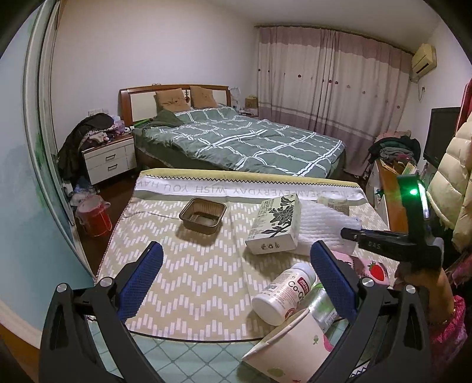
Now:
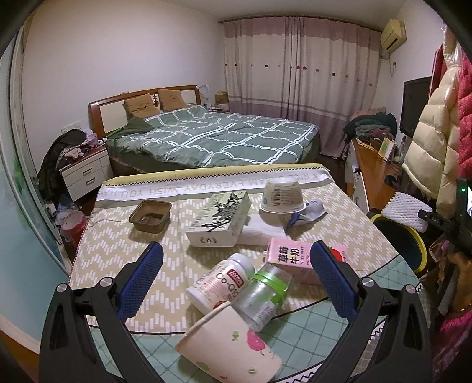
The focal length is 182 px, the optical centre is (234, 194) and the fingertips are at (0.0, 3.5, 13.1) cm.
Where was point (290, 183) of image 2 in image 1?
[341, 200]
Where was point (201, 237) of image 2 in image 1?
[262, 244]
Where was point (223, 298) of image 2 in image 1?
[293, 306]
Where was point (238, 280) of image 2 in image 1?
[306, 288]
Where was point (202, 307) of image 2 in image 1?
[273, 314]
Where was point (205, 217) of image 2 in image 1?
[262, 224]
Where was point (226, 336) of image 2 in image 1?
[309, 341]
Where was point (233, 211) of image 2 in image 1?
[290, 216]
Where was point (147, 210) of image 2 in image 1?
[197, 209]
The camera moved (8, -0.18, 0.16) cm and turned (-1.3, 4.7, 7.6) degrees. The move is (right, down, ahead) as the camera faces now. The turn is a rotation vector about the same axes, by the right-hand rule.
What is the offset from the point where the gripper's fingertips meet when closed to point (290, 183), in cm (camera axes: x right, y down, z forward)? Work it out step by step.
Same point in image 1: (341, 200)
Lens distortion: too large to triangulate
Depth ≈ 32.0 cm
Right of the camera ≈ 10.2 cm
Down from the camera ≈ -1.9 cm
From the fingertips = (right, down, depth) − fingertips = (10.2, -1.9, 32.0) − (0.0, 3.5, 13.1) = (10.2, -5.4, 18.9) cm
Between the fingers? no
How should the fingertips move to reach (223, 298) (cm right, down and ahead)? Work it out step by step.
Same point in image 1: (293, 306)
Lens distortion: too large to triangulate
Depth ≈ 17.4 cm
Right of the camera ≈ -1.1 cm
Down from the camera ≈ 11.4 cm
From the fingertips = (right, down, depth) − fingertips = (-1.1, 11.4, 17.4) − (0.0, 3.5, 13.1) = (-1.1, 7.9, 4.3) cm
Between the fingers? no
